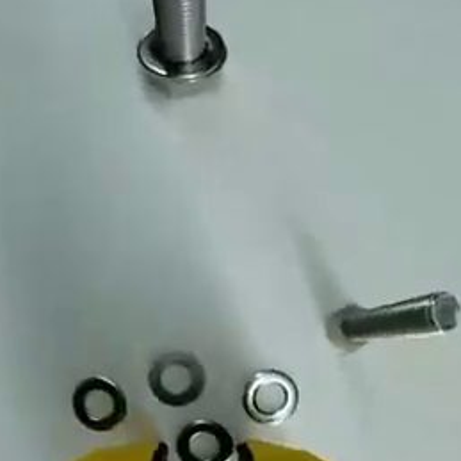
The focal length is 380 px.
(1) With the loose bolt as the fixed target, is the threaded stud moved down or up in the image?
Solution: Down.
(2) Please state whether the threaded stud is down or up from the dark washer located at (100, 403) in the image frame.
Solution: Up.
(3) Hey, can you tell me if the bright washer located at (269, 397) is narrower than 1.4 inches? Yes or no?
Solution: Yes.
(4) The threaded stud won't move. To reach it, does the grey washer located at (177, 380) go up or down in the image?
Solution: Up.
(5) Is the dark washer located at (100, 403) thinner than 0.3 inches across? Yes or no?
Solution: No.
